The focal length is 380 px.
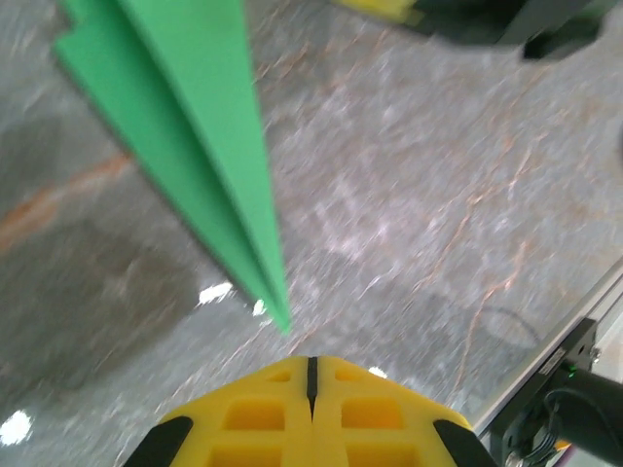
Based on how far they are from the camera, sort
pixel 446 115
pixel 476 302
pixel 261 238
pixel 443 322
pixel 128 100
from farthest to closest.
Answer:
pixel 476 302, pixel 443 322, pixel 446 115, pixel 261 238, pixel 128 100

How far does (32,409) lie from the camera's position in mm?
88

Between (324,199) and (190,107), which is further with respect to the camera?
(324,199)

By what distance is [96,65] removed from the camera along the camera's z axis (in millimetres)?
83

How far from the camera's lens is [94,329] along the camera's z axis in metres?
0.094

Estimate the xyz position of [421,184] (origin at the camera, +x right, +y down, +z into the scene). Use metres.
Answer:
(0.051, -0.022, 0.169)

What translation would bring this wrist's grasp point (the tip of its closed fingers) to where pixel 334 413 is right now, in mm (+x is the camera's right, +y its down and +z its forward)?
(4, -4, -28)

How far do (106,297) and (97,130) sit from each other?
4.0cm

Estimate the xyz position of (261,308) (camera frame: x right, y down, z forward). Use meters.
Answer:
(-0.015, 0.024, 0.125)

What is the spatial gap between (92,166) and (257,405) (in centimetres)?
6.4

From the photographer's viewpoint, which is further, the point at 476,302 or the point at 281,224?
the point at 476,302

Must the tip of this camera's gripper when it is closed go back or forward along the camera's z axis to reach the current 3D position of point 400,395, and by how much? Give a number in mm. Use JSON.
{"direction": "back", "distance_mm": 23}

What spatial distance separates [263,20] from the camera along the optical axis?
108mm

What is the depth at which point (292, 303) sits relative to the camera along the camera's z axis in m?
0.133

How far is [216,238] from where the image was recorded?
10.8 cm

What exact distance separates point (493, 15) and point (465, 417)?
24.0cm

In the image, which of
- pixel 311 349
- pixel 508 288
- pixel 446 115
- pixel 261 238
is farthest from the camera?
pixel 508 288

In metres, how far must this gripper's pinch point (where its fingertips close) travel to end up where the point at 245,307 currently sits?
0.036

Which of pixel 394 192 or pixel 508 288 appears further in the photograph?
pixel 508 288

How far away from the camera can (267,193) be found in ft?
0.380

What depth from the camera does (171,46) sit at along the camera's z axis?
0.295ft

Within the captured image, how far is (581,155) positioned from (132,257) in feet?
1.091

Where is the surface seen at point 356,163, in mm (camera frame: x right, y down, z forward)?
(18, -26, 141)

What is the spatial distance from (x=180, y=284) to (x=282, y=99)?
0.205ft

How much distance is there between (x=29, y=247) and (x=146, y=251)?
25mm

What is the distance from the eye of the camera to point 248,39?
0.106 meters

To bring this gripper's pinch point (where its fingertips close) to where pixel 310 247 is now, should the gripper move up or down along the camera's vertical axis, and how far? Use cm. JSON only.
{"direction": "up", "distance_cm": 3.0}
